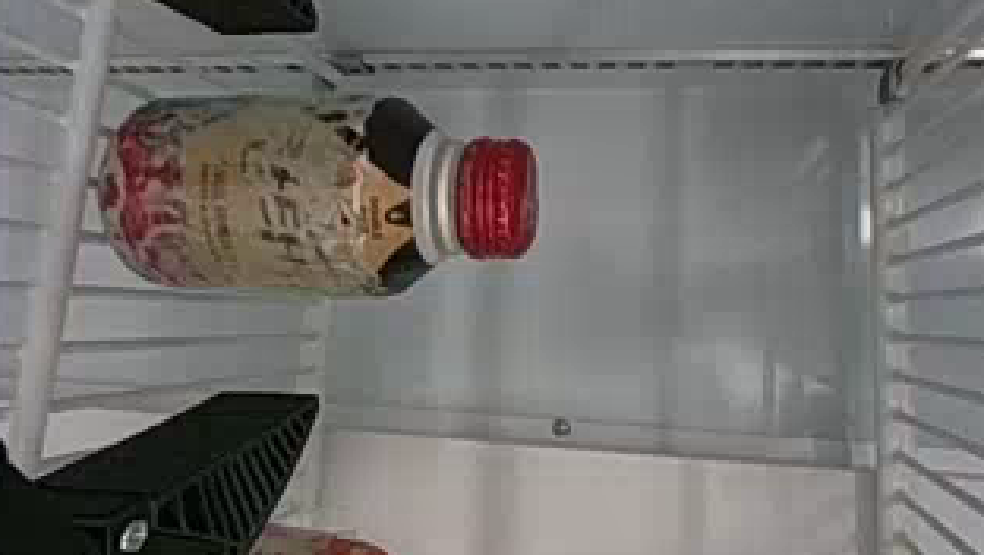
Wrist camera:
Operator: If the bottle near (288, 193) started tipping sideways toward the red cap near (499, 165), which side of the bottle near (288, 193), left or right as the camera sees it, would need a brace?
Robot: right
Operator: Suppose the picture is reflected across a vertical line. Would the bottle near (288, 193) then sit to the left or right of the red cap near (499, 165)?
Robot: right
